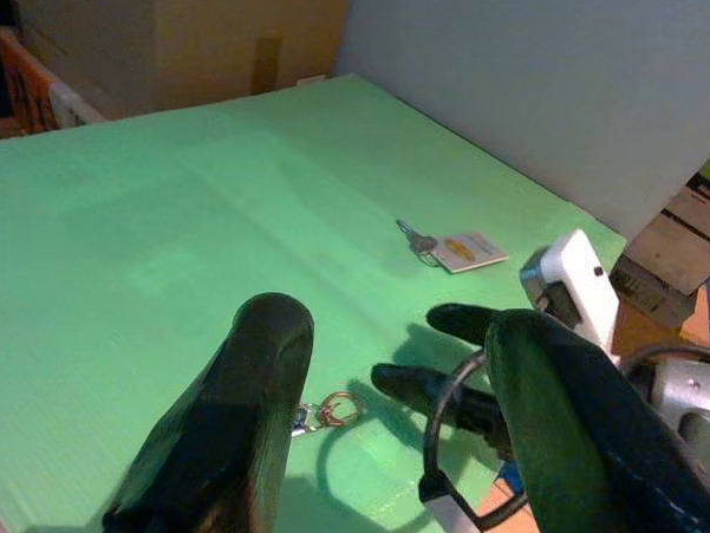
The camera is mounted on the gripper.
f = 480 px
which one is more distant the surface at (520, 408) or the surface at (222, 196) The surface at (222, 196)
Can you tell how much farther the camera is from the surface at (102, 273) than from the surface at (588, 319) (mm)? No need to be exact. 108 mm
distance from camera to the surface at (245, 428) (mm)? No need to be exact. 62 mm
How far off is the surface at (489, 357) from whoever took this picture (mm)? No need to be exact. 104 mm
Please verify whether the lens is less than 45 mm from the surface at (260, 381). No
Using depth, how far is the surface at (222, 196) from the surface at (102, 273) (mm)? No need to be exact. 131 mm
